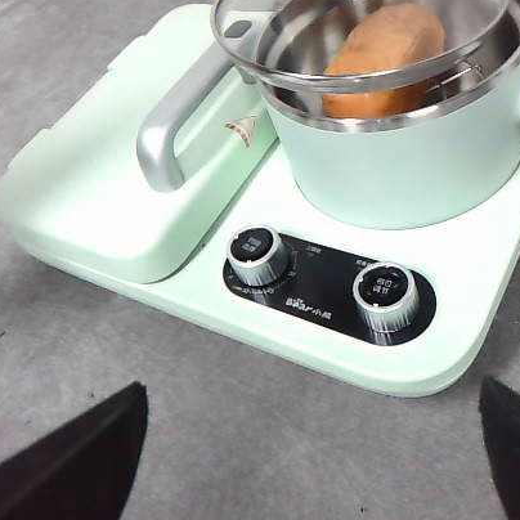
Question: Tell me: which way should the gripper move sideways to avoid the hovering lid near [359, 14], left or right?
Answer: left

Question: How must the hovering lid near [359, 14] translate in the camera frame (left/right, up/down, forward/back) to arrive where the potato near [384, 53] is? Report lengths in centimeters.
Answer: right: 1.2, down: 3.1, back: 2.3

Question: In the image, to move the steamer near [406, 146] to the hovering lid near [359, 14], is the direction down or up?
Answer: up

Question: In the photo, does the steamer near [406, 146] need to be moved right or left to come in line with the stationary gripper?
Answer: left

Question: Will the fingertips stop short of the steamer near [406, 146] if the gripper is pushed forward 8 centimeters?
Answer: Yes

